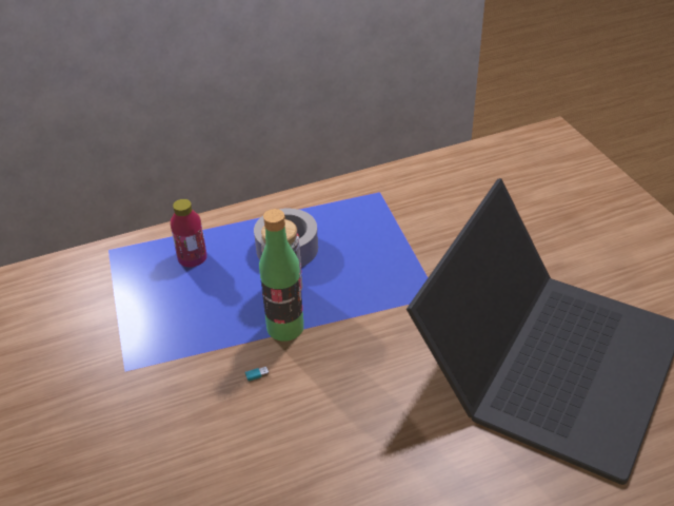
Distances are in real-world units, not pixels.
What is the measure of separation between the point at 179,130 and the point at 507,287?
88.8 centimetres

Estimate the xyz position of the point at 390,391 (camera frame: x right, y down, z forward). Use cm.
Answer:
(7.8, 20.4, 121.6)

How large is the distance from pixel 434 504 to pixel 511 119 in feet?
6.658

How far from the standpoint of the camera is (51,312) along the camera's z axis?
135.6 centimetres

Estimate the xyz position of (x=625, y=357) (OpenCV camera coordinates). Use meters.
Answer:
(0.427, 0.155, 1.237)

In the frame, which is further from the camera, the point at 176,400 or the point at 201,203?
the point at 201,203

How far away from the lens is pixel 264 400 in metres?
1.210

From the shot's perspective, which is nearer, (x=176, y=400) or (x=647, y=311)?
(x=176, y=400)

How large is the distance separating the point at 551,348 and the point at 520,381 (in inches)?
3.27

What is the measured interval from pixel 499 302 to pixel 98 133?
3.175 ft

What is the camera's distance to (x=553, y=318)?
4.258 ft

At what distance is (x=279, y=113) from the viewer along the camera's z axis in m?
1.899

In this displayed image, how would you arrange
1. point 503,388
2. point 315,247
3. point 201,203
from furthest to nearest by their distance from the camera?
point 201,203, point 315,247, point 503,388

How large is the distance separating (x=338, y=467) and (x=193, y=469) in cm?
20.0

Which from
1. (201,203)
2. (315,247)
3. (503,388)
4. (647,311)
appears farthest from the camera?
(201,203)

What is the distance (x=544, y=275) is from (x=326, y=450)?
0.475 meters

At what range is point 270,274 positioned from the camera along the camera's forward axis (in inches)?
47.37

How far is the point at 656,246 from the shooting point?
1.435 meters

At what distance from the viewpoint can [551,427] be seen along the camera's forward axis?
1.147 meters

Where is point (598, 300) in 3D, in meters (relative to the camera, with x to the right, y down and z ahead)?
(0.416, 0.076, 1.326)

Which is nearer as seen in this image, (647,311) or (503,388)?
(503,388)

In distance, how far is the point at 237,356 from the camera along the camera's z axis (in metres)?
1.274

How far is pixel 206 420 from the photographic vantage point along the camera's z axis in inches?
46.68
